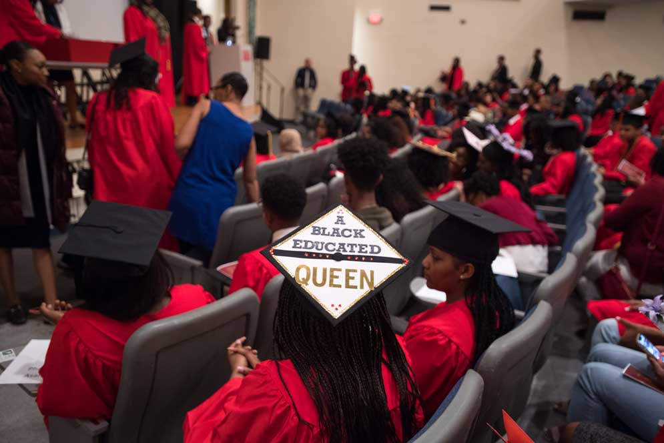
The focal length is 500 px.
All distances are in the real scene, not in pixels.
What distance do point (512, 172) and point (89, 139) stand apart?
9.04ft

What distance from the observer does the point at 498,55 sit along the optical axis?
1568 centimetres

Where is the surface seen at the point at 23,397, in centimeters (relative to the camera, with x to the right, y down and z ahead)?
(-127, 73, 207)

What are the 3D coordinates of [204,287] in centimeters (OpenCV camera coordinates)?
(-61, 32, 243)

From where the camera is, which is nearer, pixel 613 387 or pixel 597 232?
pixel 613 387

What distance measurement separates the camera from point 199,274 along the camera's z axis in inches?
94.3

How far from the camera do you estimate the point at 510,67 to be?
15.9m

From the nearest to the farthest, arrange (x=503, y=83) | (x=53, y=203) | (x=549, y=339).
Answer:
(x=549, y=339) < (x=53, y=203) < (x=503, y=83)

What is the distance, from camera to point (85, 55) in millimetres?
5008

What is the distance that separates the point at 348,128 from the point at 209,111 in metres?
3.35

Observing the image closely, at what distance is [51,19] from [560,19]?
14.3 metres

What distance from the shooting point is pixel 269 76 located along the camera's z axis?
12852 mm

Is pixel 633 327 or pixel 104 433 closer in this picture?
pixel 104 433

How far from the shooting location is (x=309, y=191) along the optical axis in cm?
295

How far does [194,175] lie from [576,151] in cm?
386

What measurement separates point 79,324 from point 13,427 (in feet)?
3.12

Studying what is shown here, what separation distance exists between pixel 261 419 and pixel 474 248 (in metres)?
0.86

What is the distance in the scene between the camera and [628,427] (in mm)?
1716

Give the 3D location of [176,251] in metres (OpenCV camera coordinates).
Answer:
(-0.95, 0.18, 3.06)

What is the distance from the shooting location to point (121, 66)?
279cm

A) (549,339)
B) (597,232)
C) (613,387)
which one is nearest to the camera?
(613,387)

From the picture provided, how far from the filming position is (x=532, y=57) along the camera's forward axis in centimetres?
1566

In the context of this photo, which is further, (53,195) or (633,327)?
(53,195)
